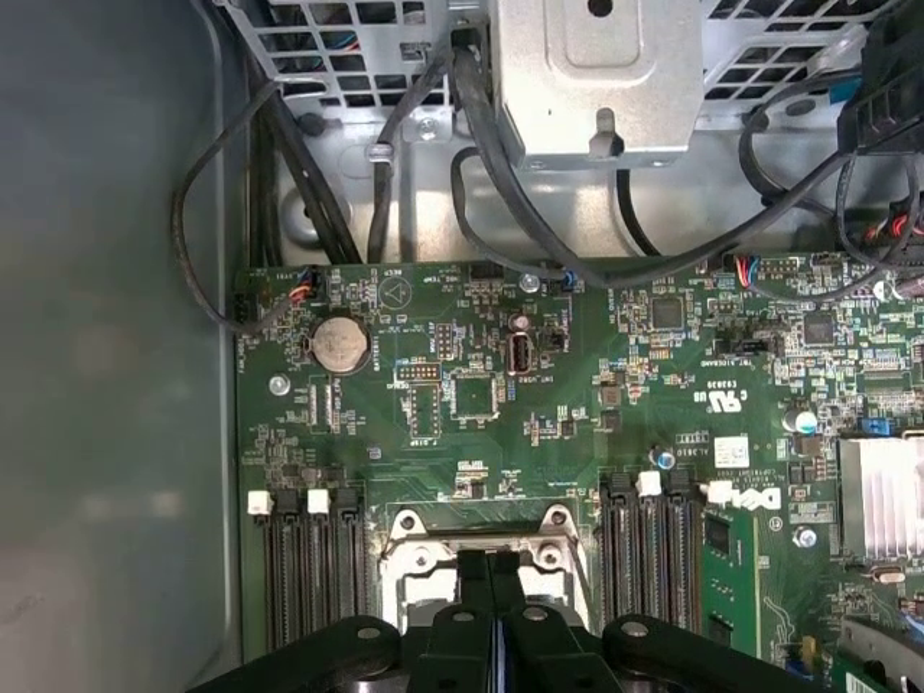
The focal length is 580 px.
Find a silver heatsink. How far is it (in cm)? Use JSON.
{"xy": [881, 468], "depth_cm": 20.3}
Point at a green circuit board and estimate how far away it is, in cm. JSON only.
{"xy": [498, 393], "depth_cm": 21.4}
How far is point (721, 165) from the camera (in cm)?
23.2
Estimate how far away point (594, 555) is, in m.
0.211
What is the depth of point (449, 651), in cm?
9.7
